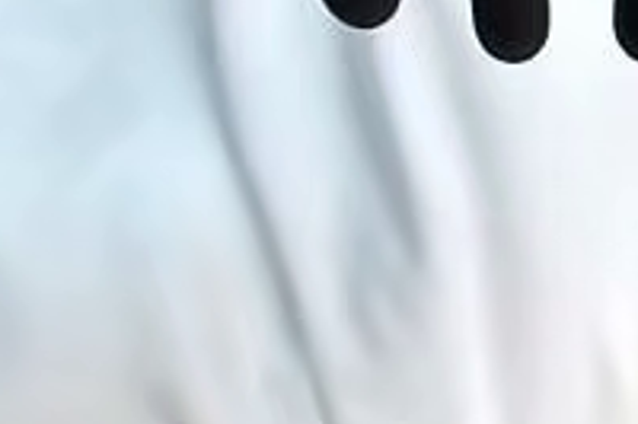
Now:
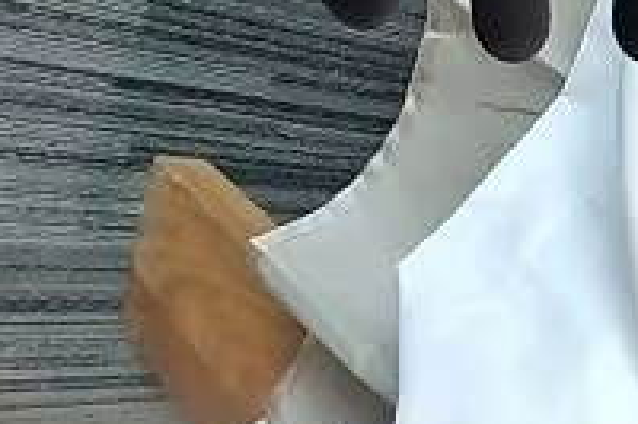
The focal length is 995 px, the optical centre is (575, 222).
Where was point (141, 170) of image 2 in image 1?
out of view
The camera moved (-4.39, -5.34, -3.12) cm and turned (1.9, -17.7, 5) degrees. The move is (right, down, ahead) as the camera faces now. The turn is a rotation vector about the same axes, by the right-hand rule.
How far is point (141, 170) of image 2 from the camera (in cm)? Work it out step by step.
In image 1: out of view, so can't triangulate
Estimated depth ≈ 67.8 cm
